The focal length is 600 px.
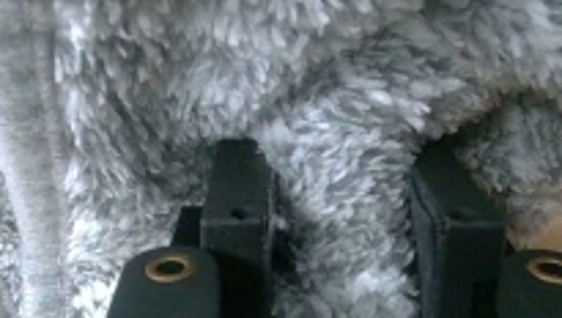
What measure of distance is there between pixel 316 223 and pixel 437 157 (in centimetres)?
2.1

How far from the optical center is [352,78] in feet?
0.29

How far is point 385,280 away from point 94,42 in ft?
0.17

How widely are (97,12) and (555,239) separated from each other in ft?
0.41

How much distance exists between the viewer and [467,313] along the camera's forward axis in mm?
78

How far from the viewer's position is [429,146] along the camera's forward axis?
93 millimetres

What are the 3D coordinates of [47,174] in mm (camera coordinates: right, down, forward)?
(-39, 2, 98)

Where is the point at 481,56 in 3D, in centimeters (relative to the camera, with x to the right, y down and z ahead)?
(2.8, -1.5, 8.5)

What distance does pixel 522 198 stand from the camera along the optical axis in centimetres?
9.7

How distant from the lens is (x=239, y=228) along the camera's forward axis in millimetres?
75

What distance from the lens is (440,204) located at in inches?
3.05

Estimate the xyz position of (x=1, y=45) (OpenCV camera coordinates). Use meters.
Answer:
(-0.041, -0.017, 0.087)

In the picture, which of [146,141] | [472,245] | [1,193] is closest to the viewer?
[472,245]

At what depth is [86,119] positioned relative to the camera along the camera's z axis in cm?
9.2

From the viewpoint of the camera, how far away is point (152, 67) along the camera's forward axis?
0.293ft

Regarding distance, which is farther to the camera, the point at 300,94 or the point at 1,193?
the point at 1,193

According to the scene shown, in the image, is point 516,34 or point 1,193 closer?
point 516,34

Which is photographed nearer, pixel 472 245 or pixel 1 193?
pixel 472 245

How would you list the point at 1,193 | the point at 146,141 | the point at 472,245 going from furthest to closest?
the point at 1,193
the point at 146,141
the point at 472,245

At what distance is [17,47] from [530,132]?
0.08 m

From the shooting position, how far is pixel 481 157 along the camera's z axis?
0.10m

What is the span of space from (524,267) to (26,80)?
0.07 m
